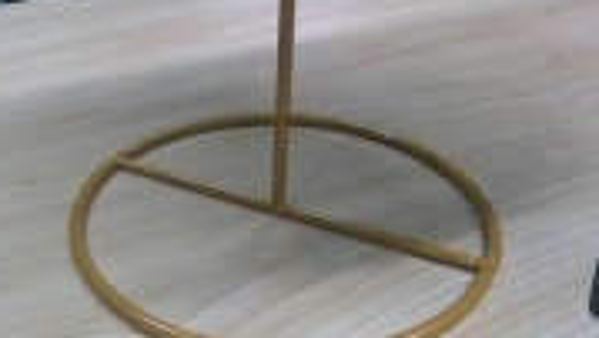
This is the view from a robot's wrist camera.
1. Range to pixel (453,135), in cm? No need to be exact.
35cm
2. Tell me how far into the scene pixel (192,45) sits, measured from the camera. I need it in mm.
436mm
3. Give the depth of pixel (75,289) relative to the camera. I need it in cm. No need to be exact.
24cm
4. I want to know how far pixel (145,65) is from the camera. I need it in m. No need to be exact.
0.41m
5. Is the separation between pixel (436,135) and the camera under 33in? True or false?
True
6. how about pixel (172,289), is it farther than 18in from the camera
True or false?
False
